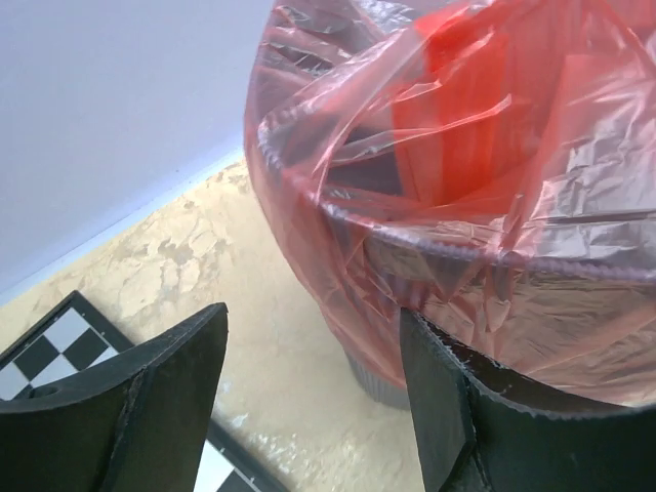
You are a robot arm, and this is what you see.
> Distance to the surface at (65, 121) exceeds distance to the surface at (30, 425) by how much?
About 0.364 meters
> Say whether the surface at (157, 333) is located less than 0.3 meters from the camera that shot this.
No
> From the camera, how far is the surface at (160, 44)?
About 0.429 meters
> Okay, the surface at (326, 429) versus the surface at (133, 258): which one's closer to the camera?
The surface at (326, 429)
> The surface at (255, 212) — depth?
About 0.497 meters
